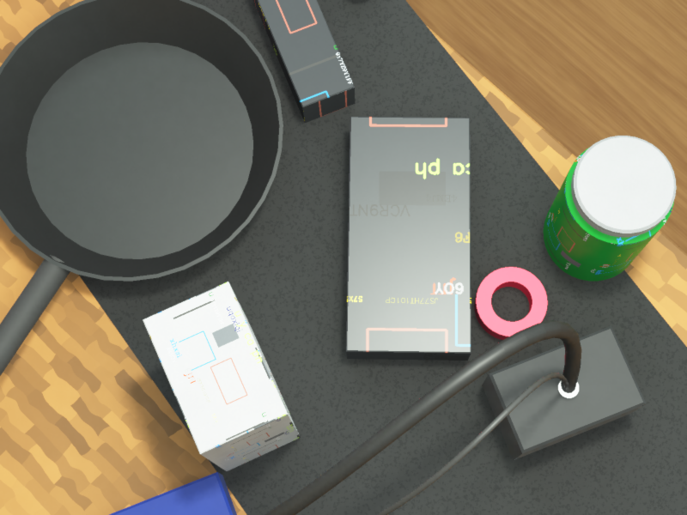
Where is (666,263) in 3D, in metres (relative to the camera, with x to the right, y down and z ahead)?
(0.257, 0.004, 1.021)

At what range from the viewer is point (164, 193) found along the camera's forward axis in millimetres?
1039

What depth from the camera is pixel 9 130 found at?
1.03 meters

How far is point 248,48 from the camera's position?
102.5 cm

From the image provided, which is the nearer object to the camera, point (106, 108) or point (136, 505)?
point (136, 505)

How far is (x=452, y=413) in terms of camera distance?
996mm

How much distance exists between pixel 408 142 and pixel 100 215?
255mm

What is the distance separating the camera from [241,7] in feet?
3.54

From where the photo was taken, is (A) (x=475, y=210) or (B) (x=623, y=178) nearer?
(B) (x=623, y=178)

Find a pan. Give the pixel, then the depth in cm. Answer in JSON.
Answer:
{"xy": [130, 144], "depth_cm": 104.9}

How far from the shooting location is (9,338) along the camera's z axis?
960 mm

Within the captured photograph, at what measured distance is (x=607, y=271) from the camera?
98.2 centimetres

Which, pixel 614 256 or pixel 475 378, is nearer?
pixel 475 378

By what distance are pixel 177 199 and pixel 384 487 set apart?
11.14 inches

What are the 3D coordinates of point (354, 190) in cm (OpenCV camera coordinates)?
(0.8, -5.3, 100.1)

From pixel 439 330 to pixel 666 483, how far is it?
210 millimetres

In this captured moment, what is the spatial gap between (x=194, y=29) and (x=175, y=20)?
1.7 cm

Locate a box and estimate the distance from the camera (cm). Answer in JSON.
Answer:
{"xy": [221, 378], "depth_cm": 84.6}

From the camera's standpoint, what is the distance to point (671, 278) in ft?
3.34
